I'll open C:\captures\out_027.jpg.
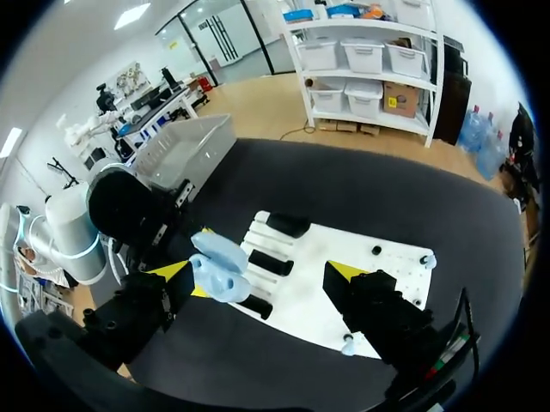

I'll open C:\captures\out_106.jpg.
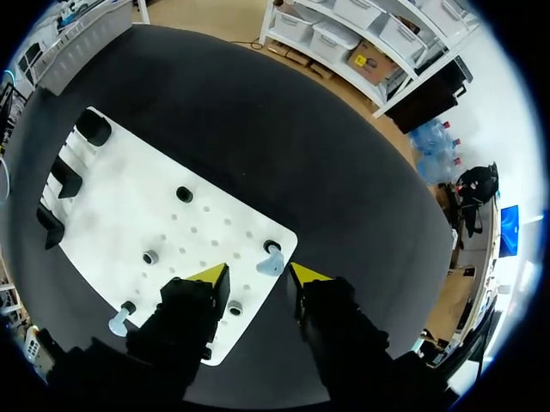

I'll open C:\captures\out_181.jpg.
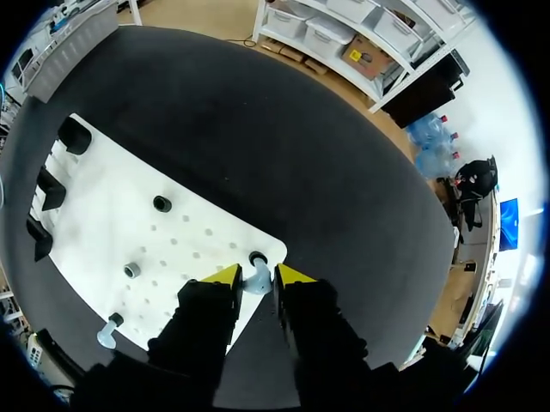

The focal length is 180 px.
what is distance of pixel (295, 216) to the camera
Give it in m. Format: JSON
{"result_m": 0.146}
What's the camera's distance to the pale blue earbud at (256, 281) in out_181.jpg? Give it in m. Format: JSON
{"result_m": 0.097}
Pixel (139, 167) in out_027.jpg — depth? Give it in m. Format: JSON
{"result_m": 0.520}
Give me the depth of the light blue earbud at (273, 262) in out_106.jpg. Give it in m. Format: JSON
{"result_m": 0.110}
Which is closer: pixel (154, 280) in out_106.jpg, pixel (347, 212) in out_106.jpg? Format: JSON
{"result": "pixel (154, 280) in out_106.jpg"}
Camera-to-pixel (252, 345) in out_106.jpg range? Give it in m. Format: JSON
{"result_m": 0.132}
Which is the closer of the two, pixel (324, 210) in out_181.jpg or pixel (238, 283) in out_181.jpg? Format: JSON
{"result": "pixel (238, 283) in out_181.jpg"}
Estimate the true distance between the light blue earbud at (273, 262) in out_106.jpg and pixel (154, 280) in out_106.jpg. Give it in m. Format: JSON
{"result_m": 0.102}
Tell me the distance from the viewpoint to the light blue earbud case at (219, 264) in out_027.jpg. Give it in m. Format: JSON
{"result_m": 0.116}
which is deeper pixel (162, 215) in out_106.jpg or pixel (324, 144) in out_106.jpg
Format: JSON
{"result": "pixel (324, 144) in out_106.jpg"}
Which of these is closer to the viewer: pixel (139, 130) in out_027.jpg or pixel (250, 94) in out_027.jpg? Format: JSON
{"result": "pixel (139, 130) in out_027.jpg"}
